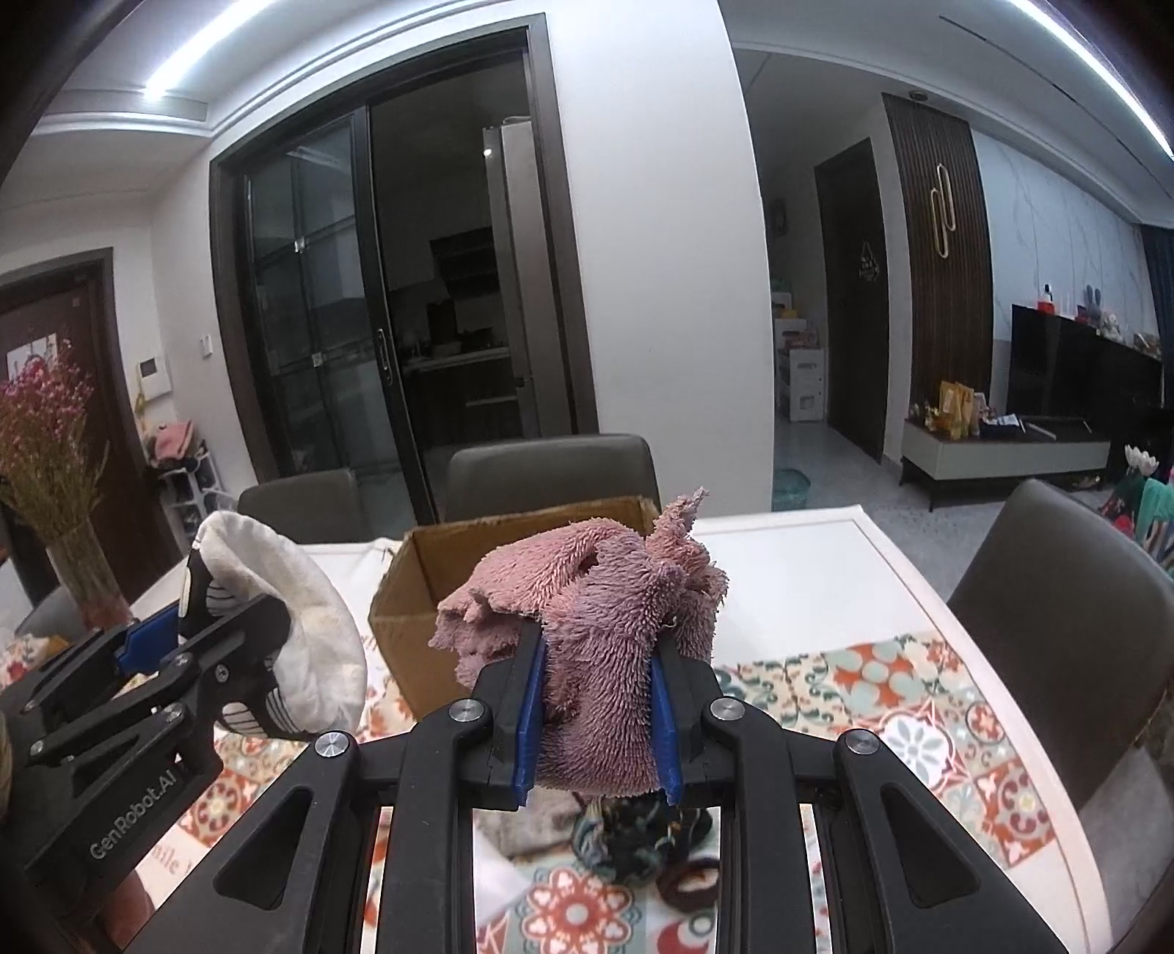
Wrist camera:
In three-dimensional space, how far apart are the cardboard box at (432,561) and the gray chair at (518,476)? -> Around 14.1 inches.
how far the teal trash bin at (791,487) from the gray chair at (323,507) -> Around 67.7 inches.
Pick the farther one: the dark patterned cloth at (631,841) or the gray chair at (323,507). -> The gray chair.
